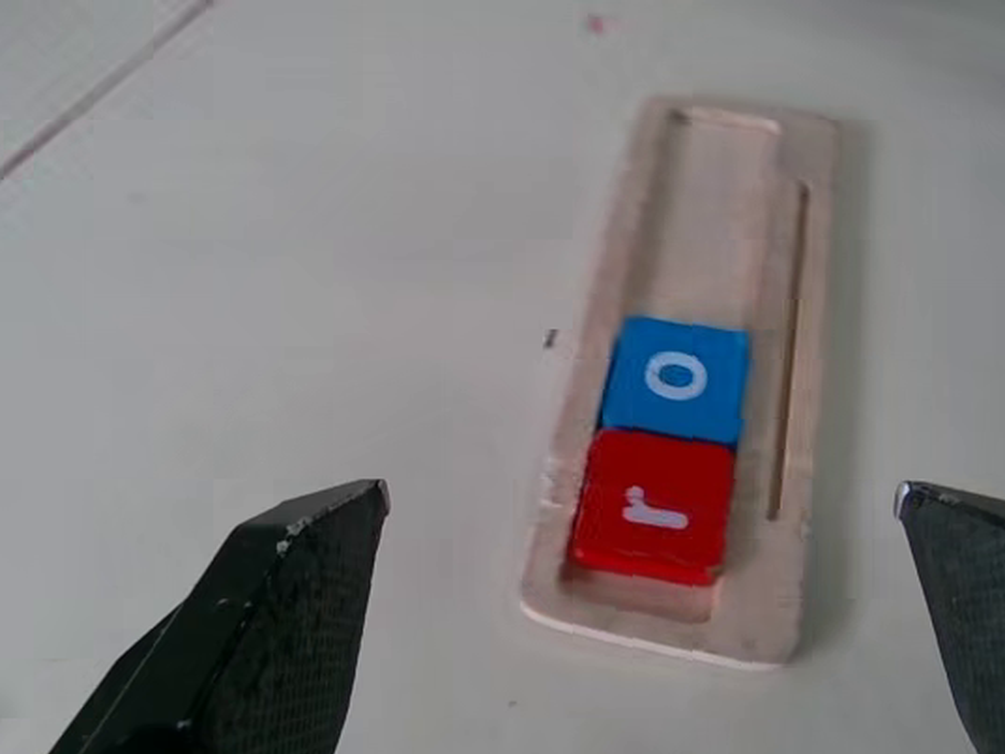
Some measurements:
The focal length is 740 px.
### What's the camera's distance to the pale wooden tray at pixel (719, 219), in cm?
approx. 20 centimetres

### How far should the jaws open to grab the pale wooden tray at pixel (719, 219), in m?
approx. 0.06 metres

